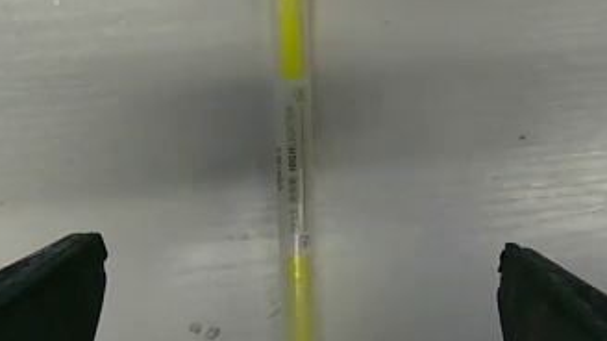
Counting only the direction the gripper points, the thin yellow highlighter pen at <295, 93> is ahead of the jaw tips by 55 millimetres.
